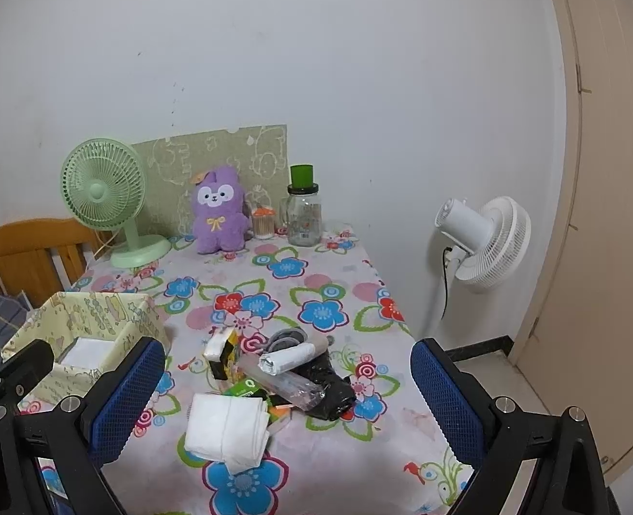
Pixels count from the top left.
1. What's the depth to the white floor fan at pixel (x=488, y=241)? Report lengths in centimeters. Roughly is fine. Tell me briefly.
Depth: 71 centimetres.
2. What's the depth to the yellow cartoon-print fabric box at pixel (x=96, y=316)? Report lengths in centimeters. Roughly is fine. Tell me briefly.
Depth: 35 centimetres.
3. What's the depth to the purple plush toy at pixel (x=219, y=212)? Report lengths in centimeters. Roughly is fine. Tell me briefly.
Depth: 67 centimetres.
4. What's the depth to the tissue pack at pixel (x=222, y=352)? Report lengths in centimeters. Roughly is fine. Tell me briefly.
Depth: 30 centimetres.
5. What's the depth to the black bag at pixel (x=328, y=391)? Report lengths in centimeters. Roughly is fine. Tell me briefly.
Depth: 30 centimetres.
6. What's the depth to the white roll at pixel (x=289, y=357)? Report lengths in centimeters. Roughly is fine. Tell me briefly.
Depth: 30 centimetres.
7. Can you measure the black bag at pixel (x=328, y=391) to the yellow cartoon-print fabric box at pixel (x=96, y=316)? Report lengths in centimeters. Roughly is fine. Tell me briefly.
Around 35 centimetres, point to point.
8. What's the camera depth reading for the white folded cloth at pixel (x=226, y=428)? Report lengths in centimeters. Roughly is fine. Tell me briefly.
Maybe 24 centimetres.
